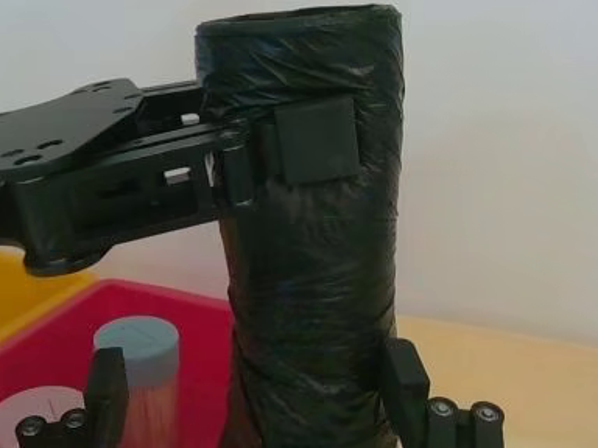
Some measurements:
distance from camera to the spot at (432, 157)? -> 372 millimeters
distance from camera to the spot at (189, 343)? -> 387 millimeters
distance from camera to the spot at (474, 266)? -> 386 millimeters
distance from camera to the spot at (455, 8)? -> 343 millimeters
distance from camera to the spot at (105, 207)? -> 114 millimeters
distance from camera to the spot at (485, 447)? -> 141 millimeters
